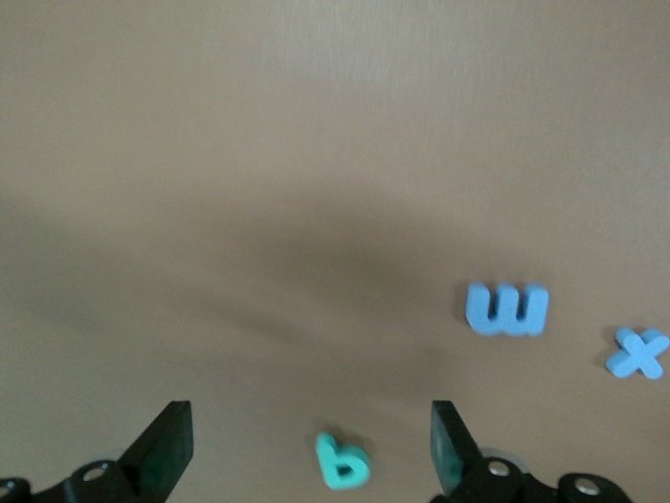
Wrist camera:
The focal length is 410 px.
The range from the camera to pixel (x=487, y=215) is 7.3 in.
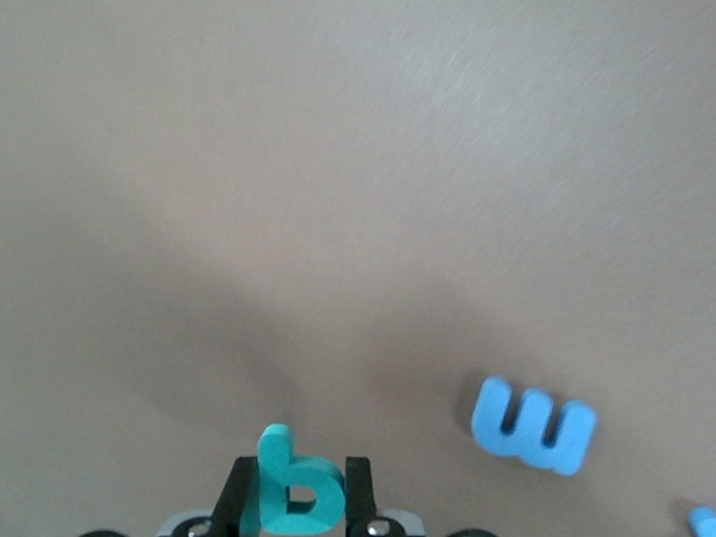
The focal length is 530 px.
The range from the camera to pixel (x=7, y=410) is 8.1 in.
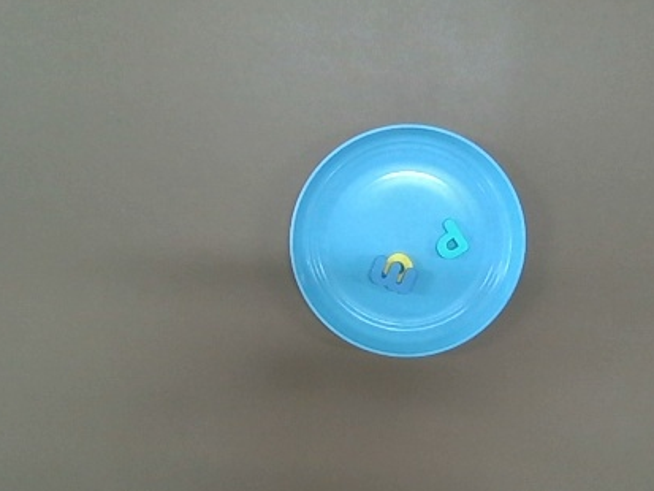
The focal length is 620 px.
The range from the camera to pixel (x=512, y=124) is 20.2 in.
